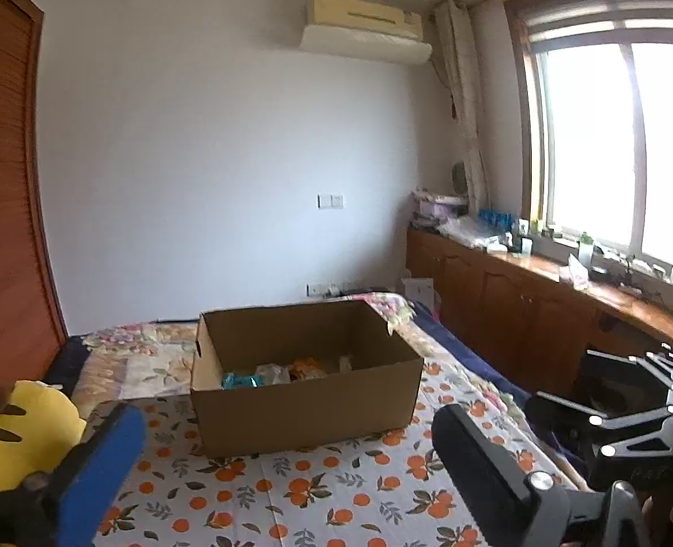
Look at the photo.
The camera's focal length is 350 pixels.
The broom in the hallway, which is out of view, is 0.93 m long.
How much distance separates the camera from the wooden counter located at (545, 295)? About 1363mm.
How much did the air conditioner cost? The photo can't show what the air conditioner cost.
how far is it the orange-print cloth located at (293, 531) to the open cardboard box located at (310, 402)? About 162mm, straight-line.
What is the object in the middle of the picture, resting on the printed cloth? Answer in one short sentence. It is an open cardboard box.
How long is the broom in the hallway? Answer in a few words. 0.93 m
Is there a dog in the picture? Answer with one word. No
